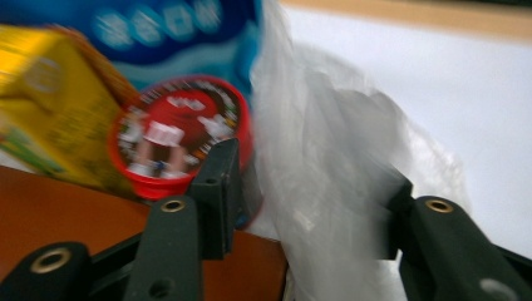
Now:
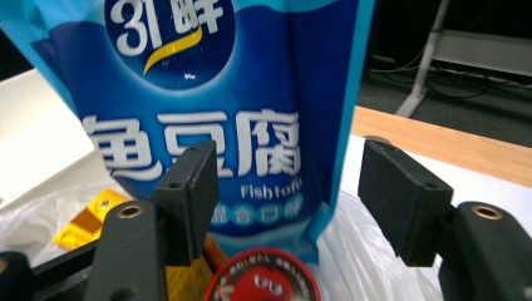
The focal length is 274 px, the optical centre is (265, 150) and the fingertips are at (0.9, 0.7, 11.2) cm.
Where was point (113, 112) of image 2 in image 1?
out of view
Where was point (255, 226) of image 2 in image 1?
[167, 44]
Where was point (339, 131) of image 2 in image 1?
out of view
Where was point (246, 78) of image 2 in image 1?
out of view
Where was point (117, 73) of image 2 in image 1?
out of view
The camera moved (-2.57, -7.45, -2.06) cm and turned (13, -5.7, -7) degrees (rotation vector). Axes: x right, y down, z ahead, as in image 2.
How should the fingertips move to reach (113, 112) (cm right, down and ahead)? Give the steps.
Same point in image 1: out of view, so can't triangulate
Depth by eye: about 13.7 cm
Right of the camera = (x - centre x) * depth / focal length = (113 - 265) * 13.7 / 274 = -7.6 cm
Down from the camera = (y - centre y) * depth / focal length = (112 - 150) * 13.7 / 274 = -1.9 cm
Offset = (right, down, depth) - fingertips = (-7.6, -1.9, 13.7) - (0.9, 0.7, 11.2) = (-8.5, -2.6, 2.5) cm
If I closed now, would that point be between the fingertips? no
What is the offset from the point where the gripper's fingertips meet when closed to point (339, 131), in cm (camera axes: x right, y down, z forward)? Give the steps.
Same point in image 1: out of view, so can't triangulate
Depth by eye: about 13.2 cm
Right of the camera = (x - centre x) * depth / focal length = (339 - 265) * 13.2 / 274 = 3.6 cm
Down from the camera = (y - centre y) * depth / focal length = (131 - 150) * 13.2 / 274 = -0.9 cm
Offset = (right, down, depth) - fingertips = (3.6, -0.9, 13.2) - (0.9, 0.7, 11.2) = (2.7, -1.6, 2.0) cm
If I closed now, would that point be between the fingertips? no
